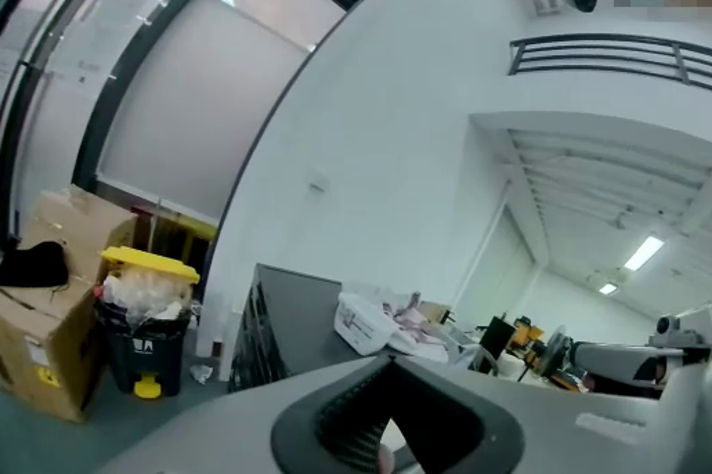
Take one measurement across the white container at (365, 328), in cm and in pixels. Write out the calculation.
Actual size ~ 14.9 cm
Opposite edges: (339, 303), (385, 345)
Size in the image = sqrt((385 - 339)**2 + (345 - 303)**2) = 62 px
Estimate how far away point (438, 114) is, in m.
1.30
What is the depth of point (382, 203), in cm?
132.6
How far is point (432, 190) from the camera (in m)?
1.54
